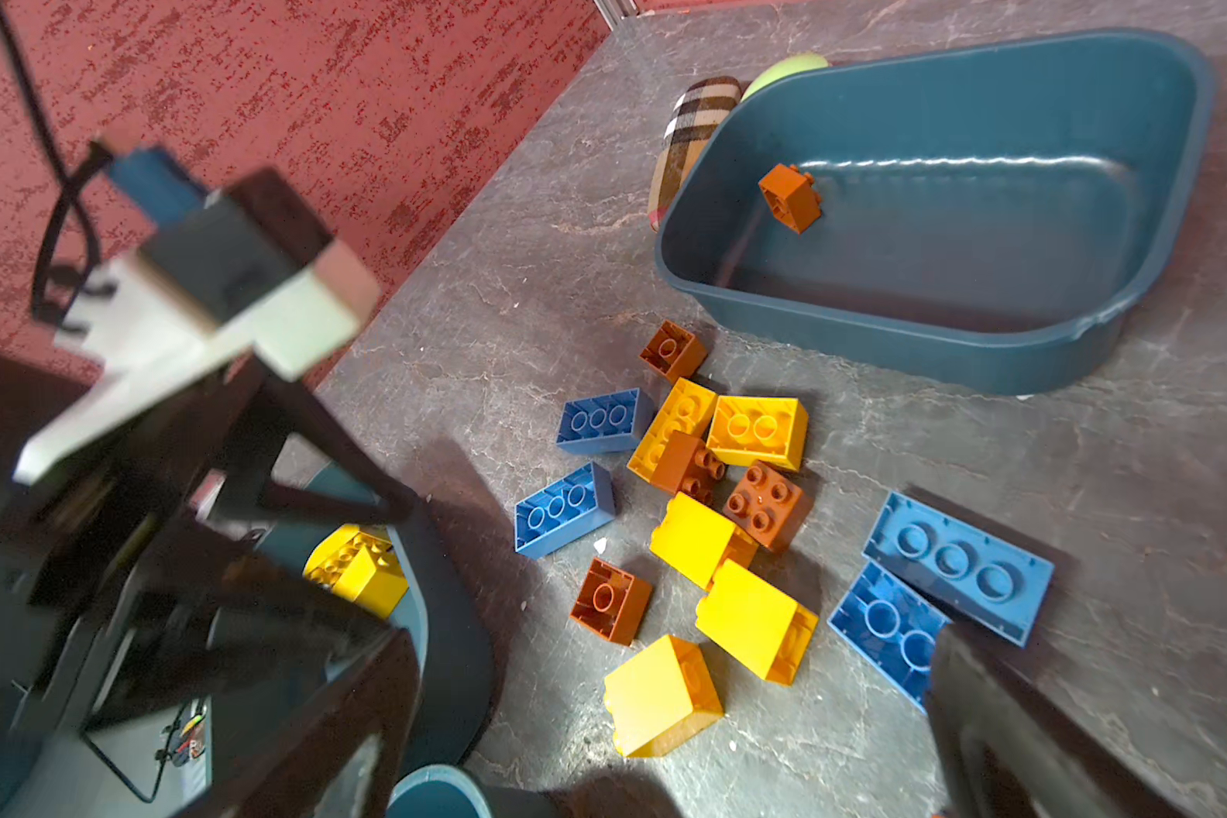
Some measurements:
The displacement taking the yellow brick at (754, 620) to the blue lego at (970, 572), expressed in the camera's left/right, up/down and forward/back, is 87mm right, 24mm up and 11mm back.
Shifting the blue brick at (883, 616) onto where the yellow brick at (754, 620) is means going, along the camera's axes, 52mm left, 5mm down and 9mm forward.
